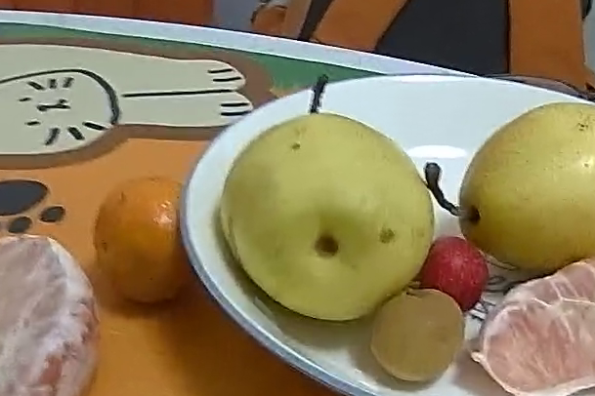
gripper opening for the small brown kiwi at <416, 332>: 2.6 centimeters
the red berry distance from lens: 21.5 centimeters
the small brown kiwi at <416, 332> observed depth: 19.8 centimeters
